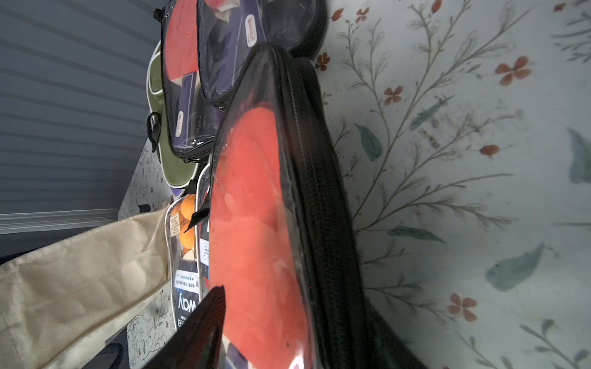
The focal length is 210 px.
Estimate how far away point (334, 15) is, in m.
0.200
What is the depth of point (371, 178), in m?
0.171
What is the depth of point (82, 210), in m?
0.753
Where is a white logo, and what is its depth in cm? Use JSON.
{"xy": [251, 27], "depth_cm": 21.3}
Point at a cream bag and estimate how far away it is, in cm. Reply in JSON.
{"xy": [77, 287], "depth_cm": 31.4}
